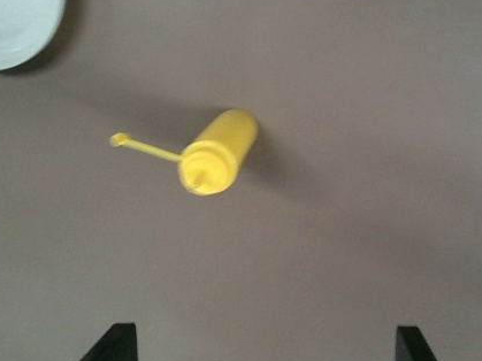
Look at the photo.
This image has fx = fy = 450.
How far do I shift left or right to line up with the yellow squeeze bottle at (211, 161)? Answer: 6.1 centimetres left
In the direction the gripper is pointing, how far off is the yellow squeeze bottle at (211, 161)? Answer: 21.5 centimetres
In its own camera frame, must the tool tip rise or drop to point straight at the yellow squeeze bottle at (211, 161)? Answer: up
